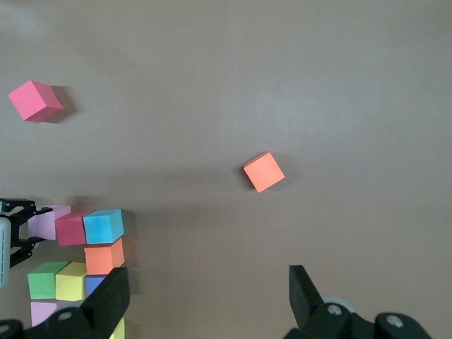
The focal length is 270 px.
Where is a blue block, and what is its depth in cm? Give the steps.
Pixel: (104, 227)
Endpoints: (85, 227), (123, 225)
Span in pixels = √((123 - 85)² + (227 - 225)²) = 38 px
Real span ≈ 7.9 cm
Depth = focal length × real span / span in pixels = 270 × 7.9 / 38 = 56.1 cm
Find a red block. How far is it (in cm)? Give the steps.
Pixel: (69, 226)
Endpoints: (73, 212), (76, 244)
Span in pixels = √((76 - 73)² + (244 - 212)²) = 32 px
Real span ≈ 7.3 cm
Depth = focal length × real span / span in pixels = 270 × 7.3 / 32 = 61.6 cm
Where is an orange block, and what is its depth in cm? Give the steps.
Pixel: (263, 169)
Endpoints: (255, 158), (272, 185)
Span in pixels = √((272 - 255)² + (185 - 158)²) = 32 px
Real span ≈ 6.3 cm
Depth = focal length × real span / span in pixels = 270 × 6.3 / 32 = 53.2 cm
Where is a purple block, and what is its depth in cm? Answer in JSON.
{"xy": [41, 225], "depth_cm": 56.9}
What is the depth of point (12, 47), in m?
0.602
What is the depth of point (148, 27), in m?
0.585
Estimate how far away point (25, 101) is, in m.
0.553
